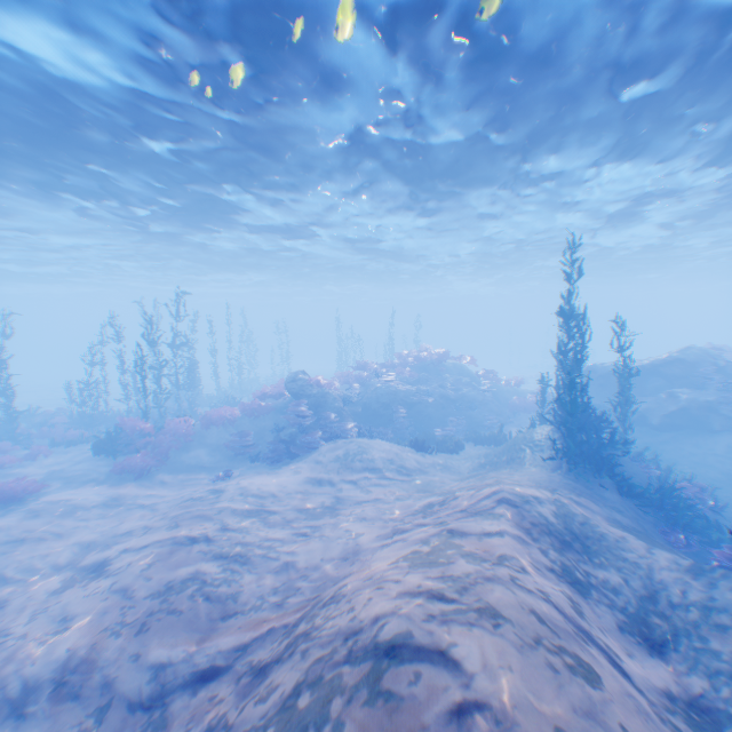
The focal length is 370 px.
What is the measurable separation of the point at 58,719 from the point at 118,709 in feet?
2.44

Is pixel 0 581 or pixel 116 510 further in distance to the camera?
pixel 116 510

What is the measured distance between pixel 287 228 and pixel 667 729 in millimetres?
25384

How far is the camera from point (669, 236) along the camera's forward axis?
27641 mm

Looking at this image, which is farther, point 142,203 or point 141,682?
point 142,203

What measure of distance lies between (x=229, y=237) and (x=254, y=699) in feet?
89.2

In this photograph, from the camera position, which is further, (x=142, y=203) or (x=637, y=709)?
(x=142, y=203)

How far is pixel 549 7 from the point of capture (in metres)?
7.84

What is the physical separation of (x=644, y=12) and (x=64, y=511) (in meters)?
20.5

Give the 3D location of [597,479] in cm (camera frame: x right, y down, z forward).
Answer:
(664, 326, 1049)

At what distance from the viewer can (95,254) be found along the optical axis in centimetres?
3103

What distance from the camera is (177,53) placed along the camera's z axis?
353 inches

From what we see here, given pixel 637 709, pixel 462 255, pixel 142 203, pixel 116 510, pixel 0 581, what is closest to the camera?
pixel 637 709

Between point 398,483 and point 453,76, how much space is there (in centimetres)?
1193

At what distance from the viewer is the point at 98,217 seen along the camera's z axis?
21406mm

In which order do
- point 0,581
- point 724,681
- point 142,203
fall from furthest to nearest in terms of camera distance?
1. point 142,203
2. point 0,581
3. point 724,681

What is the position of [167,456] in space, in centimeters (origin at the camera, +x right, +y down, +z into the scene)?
(-872, 399, 1608)

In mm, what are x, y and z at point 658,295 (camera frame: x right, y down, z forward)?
(62977, -15159, 78875)

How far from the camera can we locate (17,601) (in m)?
7.59

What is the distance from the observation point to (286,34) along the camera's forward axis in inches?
333

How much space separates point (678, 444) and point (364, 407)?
15.1 meters

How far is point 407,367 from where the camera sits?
24078 millimetres

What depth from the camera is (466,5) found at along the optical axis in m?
7.76
